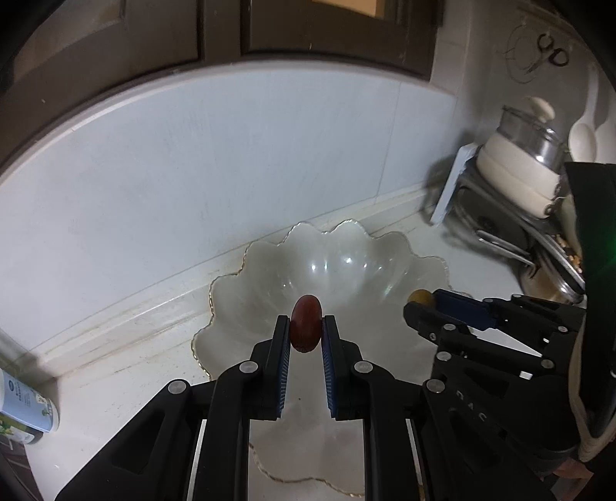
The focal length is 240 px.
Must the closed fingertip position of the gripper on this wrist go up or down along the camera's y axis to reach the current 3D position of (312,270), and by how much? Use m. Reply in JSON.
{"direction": "up", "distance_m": 0.023}

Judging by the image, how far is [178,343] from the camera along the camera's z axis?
0.795 ft

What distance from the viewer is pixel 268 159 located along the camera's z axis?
21.0cm

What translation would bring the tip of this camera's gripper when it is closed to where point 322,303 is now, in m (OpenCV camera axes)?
(0.020, 0.016, 0.151)

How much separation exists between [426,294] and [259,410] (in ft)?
0.463

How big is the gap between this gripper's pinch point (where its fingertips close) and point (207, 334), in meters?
0.110

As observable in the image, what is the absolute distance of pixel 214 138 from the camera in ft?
0.544

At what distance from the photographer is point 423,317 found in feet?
0.435

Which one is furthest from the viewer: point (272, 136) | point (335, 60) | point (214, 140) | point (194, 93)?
point (335, 60)

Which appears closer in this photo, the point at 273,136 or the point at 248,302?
the point at 273,136

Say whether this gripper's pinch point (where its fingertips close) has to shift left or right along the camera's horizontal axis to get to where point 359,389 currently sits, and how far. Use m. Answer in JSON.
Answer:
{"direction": "right", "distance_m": 0.018}

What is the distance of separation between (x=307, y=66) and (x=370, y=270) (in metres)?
0.243

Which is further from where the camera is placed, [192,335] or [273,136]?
[192,335]

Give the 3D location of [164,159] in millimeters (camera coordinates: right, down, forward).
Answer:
(-113, -81, 152)

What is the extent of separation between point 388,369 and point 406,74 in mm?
443

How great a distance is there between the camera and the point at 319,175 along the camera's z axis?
0.855 ft

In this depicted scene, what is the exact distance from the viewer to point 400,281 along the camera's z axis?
277mm

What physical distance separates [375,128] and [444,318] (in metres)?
0.238

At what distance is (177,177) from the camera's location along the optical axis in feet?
0.555

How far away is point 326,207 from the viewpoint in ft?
1.000

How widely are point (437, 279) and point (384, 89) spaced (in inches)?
9.26

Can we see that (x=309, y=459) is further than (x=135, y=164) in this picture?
Yes

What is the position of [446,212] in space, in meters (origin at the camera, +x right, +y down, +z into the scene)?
(0.270, -0.093, 0.390)

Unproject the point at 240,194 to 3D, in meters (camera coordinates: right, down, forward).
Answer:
(-0.064, -0.066, 0.220)

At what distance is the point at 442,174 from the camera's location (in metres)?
0.427

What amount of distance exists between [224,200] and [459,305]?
8.61 inches

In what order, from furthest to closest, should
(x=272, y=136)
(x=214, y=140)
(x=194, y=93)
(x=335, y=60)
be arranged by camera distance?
(x=335, y=60) → (x=272, y=136) → (x=214, y=140) → (x=194, y=93)
